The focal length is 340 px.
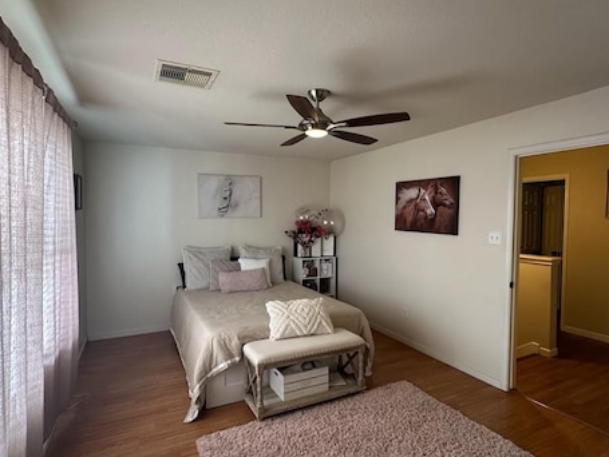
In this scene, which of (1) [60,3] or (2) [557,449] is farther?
(2) [557,449]

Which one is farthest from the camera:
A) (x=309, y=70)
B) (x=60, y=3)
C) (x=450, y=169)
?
(x=450, y=169)

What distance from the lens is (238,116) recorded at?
117 inches

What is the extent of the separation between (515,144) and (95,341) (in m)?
4.87

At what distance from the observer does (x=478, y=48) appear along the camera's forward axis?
1.77 metres

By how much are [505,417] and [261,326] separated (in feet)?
6.45

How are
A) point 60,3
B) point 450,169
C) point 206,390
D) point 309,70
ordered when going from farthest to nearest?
point 450,169 → point 206,390 → point 309,70 → point 60,3

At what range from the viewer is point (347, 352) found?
107 inches

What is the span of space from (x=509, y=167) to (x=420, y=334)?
6.51ft

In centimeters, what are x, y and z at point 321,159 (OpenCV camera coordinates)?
(26, -106, 521)

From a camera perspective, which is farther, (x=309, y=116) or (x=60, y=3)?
(x=309, y=116)

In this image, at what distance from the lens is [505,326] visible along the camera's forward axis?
115 inches

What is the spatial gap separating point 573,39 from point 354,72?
3.61 feet

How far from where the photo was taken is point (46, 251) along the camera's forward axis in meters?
2.15

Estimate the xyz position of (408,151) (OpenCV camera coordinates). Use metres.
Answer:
(1.22, -0.90, 3.96)

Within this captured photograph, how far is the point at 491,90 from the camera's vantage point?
2.35m

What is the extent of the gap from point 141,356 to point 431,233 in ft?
11.1

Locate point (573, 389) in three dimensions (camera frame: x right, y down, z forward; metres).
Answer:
(2.34, 1.41, 2.96)

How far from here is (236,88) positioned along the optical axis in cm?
233

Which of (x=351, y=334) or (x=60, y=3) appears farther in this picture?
(x=351, y=334)

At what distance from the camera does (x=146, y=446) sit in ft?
7.28

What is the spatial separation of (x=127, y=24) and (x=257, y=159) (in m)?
3.25

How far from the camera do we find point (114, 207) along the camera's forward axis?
4.10m
